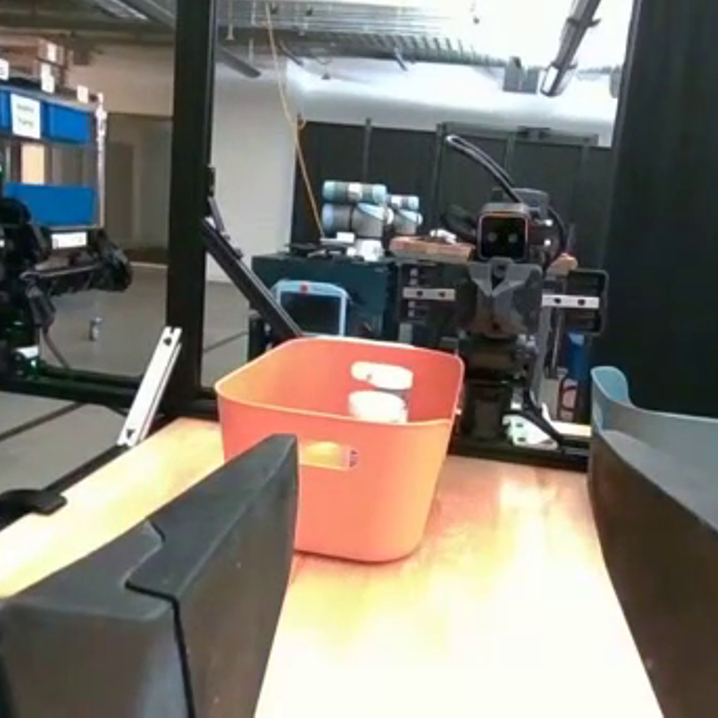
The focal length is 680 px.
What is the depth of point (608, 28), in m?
4.648
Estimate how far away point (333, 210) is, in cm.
305.4
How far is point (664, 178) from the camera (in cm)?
151.2
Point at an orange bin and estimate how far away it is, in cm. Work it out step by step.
Pixel: (371, 463)
Opposite edges: (222, 424), (442, 463)
Size in pixels = sqrt((442 - 222)^2 + (463 - 424)^2) = 223 px
Actual size ≈ 16.5 cm
Depth = focal length * actual size / size in pixels = 680 * 16.5 / 223 = 50.3 cm
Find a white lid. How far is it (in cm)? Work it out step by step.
Pixel: (386, 405)
Opposite edges: (348, 407), (405, 407)
Size in pixels = 405 - 348 = 57 px
Actual size ≈ 4.6 cm
Depth = focal length * actual size / size in pixels = 680 * 4.6 / 57 = 54.9 cm
